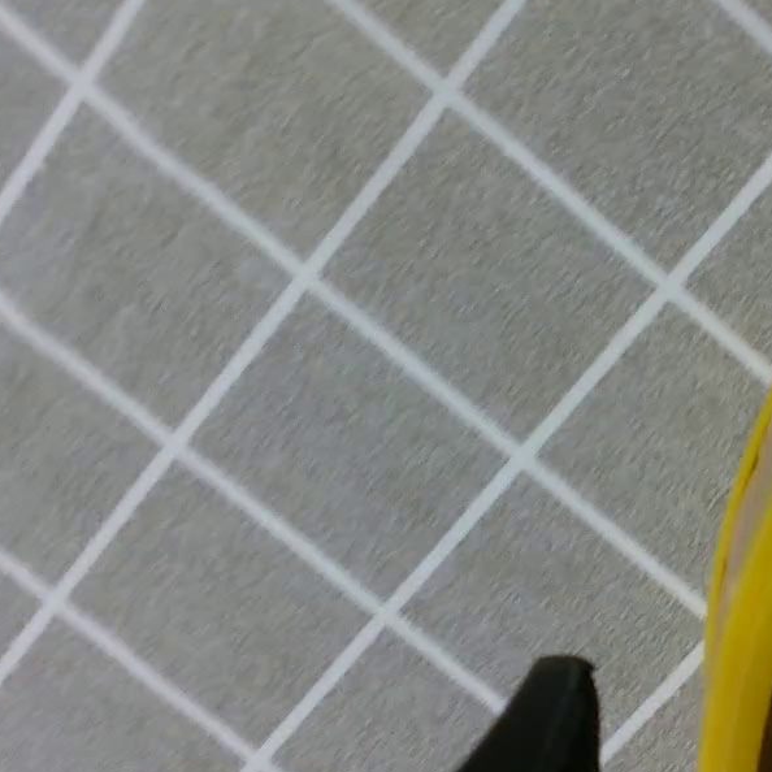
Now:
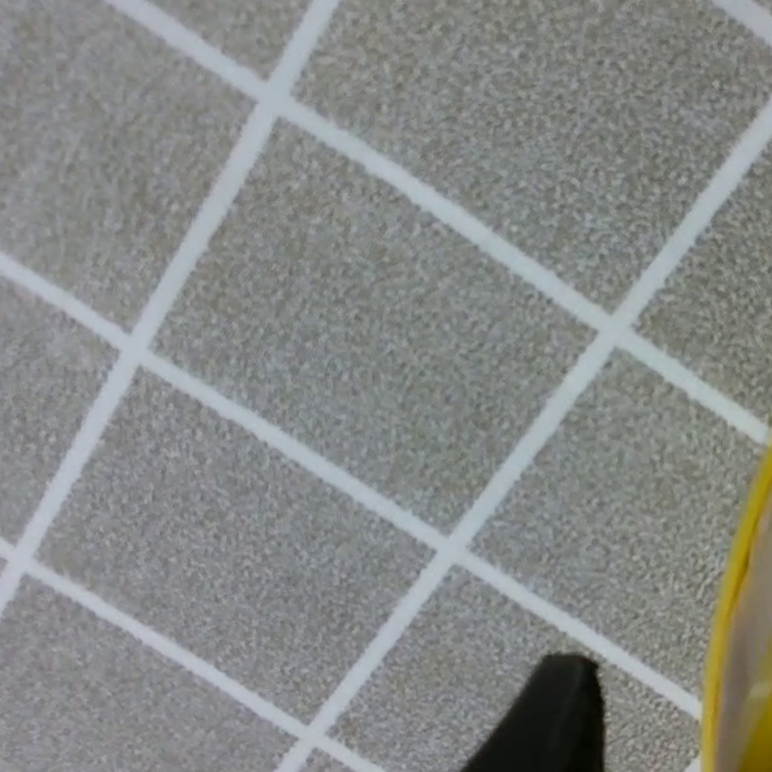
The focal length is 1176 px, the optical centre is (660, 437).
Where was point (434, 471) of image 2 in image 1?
[518, 390]
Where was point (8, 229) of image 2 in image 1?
[223, 177]
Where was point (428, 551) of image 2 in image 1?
[503, 458]
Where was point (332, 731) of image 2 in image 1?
[402, 610]
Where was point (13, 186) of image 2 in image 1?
[235, 145]
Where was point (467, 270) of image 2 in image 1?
[565, 233]
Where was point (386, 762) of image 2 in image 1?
[443, 641]
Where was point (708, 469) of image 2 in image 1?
[728, 403]
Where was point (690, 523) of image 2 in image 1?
[713, 445]
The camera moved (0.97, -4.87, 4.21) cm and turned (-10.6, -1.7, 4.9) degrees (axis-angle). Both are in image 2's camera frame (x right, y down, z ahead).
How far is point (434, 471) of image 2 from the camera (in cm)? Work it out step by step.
Same point in image 1: (518, 390)
Lens distortion: small
Corrected for the turn = (518, 390) rotated by (10.6, 1.7, -4.9) degrees = (537, 180)
Shift in y = 180 - 471 = -291 px
Pixels from centre = 180 - 437 = -257 px
Depth = (focal length * move down - pixels from centre * move ahead) / shift = (1176 * (-4.87) - (-257) * 4.21) / (-291) = (-5727.12 - (-1081.97)) / (-291) = -4645.15 / (-291) = 16.0 cm
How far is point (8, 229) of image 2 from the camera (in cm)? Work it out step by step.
Same point in image 1: (223, 177)
Lens distortion: small
Corrected for the turn = (223, 177) rotated by (10.6, 1.7, -4.9) degrees = (207, -19)
Shift in y = -19 - 229 = -248 px
Pixels from centre = -19 - 437 = -456 px
Depth = (focal length * move down - pixels from centre * move ahead) / shift = (1176 * (-4.87) - (-456) * 4.21) / (-248) = (-5727.12 - (-1919.76)) / (-248) = -3807.36 / (-248) = 15.4 cm
